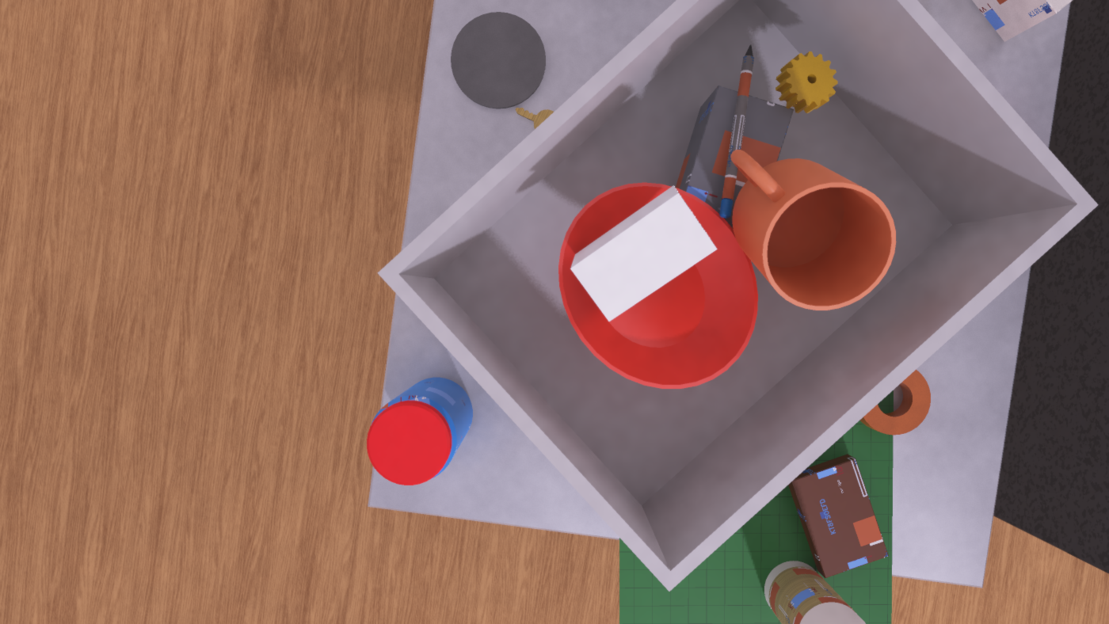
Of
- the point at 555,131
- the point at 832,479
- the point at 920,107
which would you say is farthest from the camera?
the point at 832,479

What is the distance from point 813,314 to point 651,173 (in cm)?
19.4

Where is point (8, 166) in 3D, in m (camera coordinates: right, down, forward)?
(-0.922, -0.245, 1.317)

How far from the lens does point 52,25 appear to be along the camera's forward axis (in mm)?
1312

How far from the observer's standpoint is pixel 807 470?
0.70 meters

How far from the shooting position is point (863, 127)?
0.70 m

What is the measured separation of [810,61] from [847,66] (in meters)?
0.06

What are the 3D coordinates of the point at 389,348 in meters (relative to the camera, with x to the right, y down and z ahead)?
(-0.150, 0.033, 0.709)

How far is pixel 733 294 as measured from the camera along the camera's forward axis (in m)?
0.62

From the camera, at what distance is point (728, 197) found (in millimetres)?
615

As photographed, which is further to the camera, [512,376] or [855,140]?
[855,140]

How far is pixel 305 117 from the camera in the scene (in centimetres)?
131.9

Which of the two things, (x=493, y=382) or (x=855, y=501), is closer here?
(x=493, y=382)

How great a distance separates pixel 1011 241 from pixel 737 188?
0.20 metres

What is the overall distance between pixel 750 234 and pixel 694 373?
0.11 metres

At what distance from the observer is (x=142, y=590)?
1.34 metres

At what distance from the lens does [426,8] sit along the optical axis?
1.32m

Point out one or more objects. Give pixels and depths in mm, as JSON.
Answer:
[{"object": "jar", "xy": [419, 431], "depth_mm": 560}, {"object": "box", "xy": [837, 516], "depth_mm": 694}]
